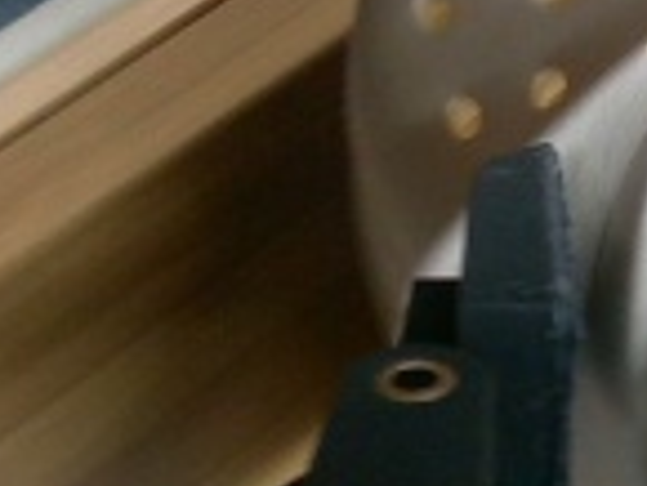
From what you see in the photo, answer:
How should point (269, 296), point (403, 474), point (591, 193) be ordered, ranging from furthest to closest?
point (269, 296), point (591, 193), point (403, 474)

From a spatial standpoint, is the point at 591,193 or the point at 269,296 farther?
the point at 269,296

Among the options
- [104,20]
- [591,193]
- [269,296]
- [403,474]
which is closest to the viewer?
[403,474]

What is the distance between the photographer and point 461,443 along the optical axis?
0.063m

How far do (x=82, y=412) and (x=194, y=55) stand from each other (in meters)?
0.103

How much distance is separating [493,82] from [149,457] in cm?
12.3

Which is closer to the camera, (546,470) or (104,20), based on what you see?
(546,470)

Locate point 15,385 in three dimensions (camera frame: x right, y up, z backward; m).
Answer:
(-0.067, -0.032, -0.242)

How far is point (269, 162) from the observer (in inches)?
9.78

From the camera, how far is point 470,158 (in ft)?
0.423

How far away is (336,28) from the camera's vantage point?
266 millimetres

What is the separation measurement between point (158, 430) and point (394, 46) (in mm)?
107

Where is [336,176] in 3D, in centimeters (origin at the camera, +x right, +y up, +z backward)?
(0.4, 1.6, -23.8)

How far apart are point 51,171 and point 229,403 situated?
94mm

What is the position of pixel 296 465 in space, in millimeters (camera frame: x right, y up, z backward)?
(-4, -44, -204)

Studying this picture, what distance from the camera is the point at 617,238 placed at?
0.286 ft

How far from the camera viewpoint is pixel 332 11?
27.0cm

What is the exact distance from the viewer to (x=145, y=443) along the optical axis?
220 millimetres

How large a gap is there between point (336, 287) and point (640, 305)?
0.140m

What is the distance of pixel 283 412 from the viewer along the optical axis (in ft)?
0.693

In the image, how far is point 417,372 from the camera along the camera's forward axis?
0.234ft

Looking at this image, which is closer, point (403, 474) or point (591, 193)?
point (403, 474)

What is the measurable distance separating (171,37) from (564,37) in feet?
0.588
